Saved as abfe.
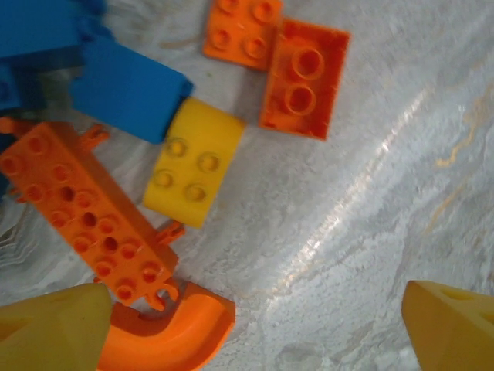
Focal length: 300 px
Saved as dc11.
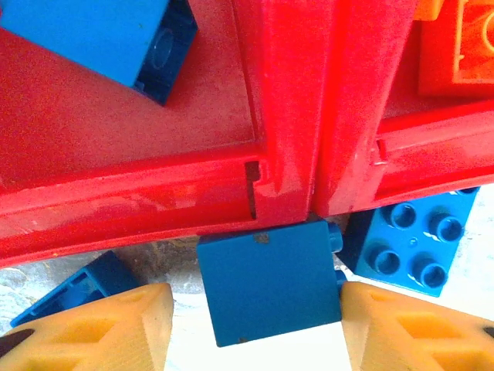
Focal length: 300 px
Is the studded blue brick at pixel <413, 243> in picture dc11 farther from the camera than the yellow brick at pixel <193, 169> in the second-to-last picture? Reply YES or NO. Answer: NO.
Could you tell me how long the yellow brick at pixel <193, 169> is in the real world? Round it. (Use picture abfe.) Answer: 2 inches.
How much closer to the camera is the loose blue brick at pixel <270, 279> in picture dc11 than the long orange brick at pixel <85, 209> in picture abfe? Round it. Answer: 2 inches.
